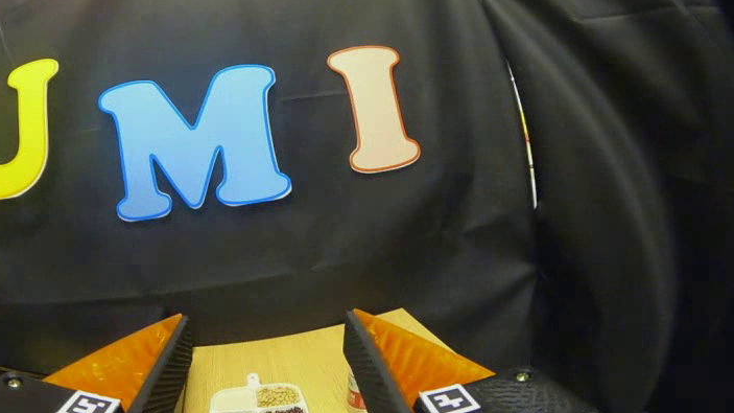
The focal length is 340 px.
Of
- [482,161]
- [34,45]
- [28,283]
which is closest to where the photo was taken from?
[34,45]

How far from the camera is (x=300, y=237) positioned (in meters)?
0.65

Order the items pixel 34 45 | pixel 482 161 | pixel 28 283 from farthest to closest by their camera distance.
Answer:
pixel 482 161, pixel 28 283, pixel 34 45

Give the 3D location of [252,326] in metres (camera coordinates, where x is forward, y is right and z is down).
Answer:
(0.649, -0.228, 0.300)

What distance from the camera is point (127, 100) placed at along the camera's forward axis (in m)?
0.45

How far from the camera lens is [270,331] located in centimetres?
67.0

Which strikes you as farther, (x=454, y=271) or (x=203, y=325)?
(x=454, y=271)

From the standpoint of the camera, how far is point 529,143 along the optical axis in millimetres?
788

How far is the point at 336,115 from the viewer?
63.8cm

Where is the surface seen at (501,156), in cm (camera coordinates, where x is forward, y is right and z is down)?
(77.8, 34.3, -12.8)

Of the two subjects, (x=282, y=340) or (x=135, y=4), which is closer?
(x=135, y=4)

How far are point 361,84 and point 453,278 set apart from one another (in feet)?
1.81

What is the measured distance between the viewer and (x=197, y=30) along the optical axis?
48.8 centimetres

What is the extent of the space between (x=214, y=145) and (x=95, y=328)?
52.7 cm

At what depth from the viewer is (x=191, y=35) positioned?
484 millimetres

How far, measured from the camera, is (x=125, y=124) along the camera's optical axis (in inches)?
18.14

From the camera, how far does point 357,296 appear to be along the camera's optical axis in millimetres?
742

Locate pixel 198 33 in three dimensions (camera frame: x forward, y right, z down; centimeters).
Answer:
(49.0, -29.3, -37.1)

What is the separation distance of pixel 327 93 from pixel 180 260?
0.47 metres

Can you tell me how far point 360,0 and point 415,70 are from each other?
0.715ft

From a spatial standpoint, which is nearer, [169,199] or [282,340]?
[169,199]

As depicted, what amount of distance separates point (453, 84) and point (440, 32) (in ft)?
0.49

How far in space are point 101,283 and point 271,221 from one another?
15.08 inches
